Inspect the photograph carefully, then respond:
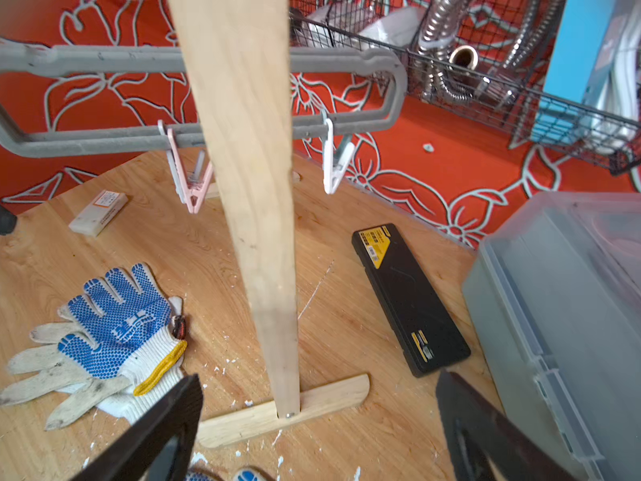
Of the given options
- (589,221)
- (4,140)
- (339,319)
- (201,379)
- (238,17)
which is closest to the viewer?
(238,17)

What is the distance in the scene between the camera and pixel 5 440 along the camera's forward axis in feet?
1.055

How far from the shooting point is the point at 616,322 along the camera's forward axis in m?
0.243

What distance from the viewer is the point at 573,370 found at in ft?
0.901

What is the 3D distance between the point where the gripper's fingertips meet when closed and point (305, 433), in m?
0.304

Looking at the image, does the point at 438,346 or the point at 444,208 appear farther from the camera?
the point at 444,208

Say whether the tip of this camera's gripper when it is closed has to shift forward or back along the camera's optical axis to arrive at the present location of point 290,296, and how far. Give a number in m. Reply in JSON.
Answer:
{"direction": "forward", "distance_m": 0.053}

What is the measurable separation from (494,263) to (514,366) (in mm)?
121

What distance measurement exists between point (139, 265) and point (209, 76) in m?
0.492

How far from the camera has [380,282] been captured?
45.0cm

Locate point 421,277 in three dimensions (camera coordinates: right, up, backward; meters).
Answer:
(0.172, -0.058, -0.461)

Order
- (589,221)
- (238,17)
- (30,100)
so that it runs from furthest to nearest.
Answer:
(30,100)
(589,221)
(238,17)

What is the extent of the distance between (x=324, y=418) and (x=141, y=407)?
23.2cm

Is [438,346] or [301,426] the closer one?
[301,426]

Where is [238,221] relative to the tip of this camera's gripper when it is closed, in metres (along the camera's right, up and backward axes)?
(-0.033, 0.056, -0.010)

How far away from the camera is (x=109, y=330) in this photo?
0.385 meters

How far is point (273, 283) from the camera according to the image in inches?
5.43

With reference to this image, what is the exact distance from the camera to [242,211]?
0.340ft

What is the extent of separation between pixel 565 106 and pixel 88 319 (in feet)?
2.026

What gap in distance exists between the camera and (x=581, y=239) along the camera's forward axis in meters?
0.281

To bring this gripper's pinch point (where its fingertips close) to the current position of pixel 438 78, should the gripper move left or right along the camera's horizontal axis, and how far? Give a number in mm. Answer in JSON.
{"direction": "right", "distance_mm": 124}

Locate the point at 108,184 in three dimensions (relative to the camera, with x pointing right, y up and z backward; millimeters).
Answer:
(-464, 115, -584)

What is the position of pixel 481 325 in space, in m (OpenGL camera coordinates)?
(0.243, -0.119, -0.409)

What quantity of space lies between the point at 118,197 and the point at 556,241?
72.0 cm

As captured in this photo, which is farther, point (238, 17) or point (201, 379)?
point (201, 379)

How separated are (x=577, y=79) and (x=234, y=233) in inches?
12.16

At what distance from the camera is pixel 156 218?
1.754 ft
